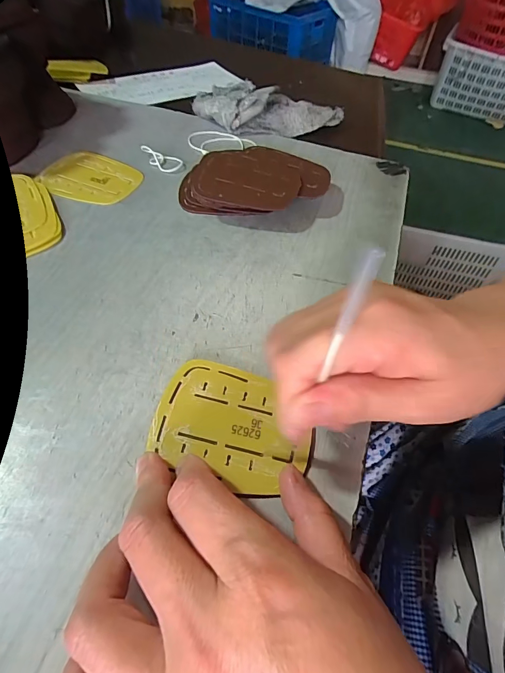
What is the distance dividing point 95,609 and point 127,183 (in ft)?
1.056

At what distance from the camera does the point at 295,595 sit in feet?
0.391

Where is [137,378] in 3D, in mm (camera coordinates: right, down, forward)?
(-69, 25, 228)

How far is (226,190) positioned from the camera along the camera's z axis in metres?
0.315

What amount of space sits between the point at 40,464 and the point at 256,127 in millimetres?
389

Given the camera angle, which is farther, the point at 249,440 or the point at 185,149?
the point at 185,149

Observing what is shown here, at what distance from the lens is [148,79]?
497 millimetres

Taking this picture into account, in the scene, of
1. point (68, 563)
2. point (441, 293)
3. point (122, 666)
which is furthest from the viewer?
point (441, 293)

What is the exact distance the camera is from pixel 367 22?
87.98 inches

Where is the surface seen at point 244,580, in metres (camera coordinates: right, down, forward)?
(-0.003, 0.077, 0.121)

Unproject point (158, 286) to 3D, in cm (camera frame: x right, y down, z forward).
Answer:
(-6.8, -3.6, 27.6)

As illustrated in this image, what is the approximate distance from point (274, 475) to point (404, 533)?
13.3 cm

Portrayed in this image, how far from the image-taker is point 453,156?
6.810ft

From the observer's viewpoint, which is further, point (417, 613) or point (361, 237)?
point (361, 237)

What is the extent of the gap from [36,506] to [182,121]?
0.401 metres

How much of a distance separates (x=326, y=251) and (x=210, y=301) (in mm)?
107

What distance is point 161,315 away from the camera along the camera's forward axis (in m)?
0.260

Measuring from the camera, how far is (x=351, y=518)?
189mm

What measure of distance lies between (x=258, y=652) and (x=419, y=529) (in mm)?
184

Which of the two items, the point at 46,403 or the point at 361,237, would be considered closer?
the point at 46,403

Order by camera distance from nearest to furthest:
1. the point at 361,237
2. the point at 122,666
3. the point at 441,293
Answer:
the point at 122,666 < the point at 361,237 < the point at 441,293

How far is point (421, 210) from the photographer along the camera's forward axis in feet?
6.007

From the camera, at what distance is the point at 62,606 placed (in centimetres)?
15.9
